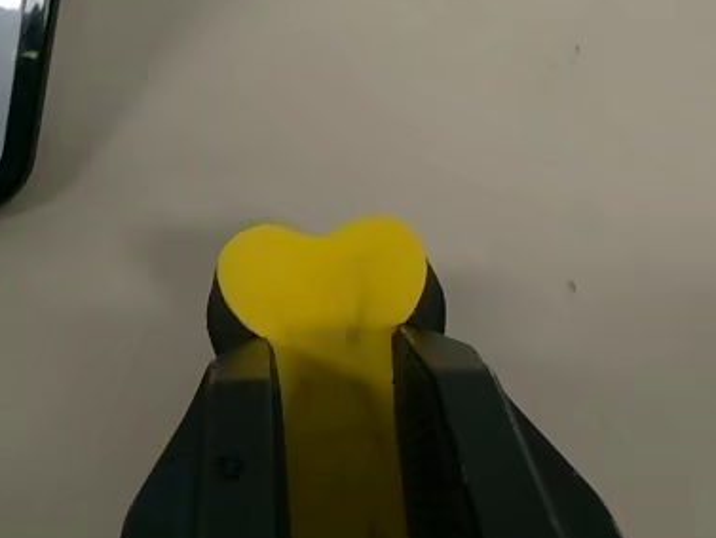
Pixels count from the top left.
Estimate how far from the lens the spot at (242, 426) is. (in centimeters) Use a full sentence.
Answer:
The distance from the camera to the spot at (242, 426) is 7.2 centimetres.
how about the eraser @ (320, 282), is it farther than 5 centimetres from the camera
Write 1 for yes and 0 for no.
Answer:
1
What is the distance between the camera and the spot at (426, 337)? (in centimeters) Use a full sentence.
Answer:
The depth of the spot at (426, 337) is 9.2 centimetres.
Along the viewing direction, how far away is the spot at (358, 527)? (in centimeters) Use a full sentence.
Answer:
The depth of the spot at (358, 527) is 9.3 centimetres.
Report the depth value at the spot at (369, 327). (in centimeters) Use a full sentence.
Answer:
Seen from the camera, the spot at (369, 327) lies at a depth of 10.0 centimetres.
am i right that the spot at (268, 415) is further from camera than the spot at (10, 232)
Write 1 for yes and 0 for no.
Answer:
0
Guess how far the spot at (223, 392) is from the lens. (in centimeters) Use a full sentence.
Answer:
The spot at (223, 392) appears at a camera distance of 7.7 centimetres.
